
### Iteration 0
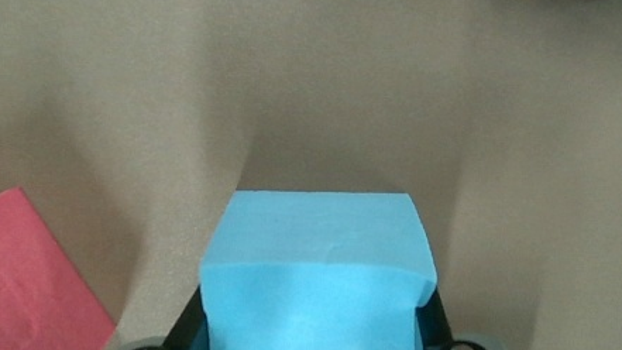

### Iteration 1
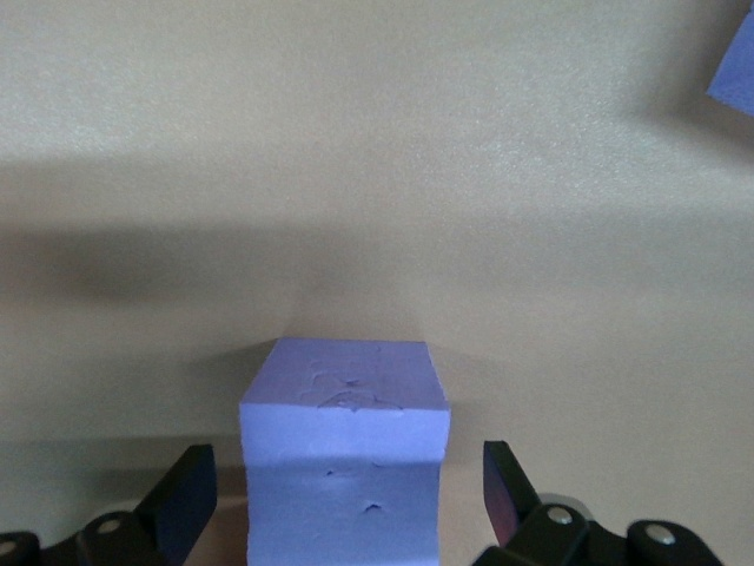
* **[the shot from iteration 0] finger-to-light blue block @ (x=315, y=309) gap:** 4 cm
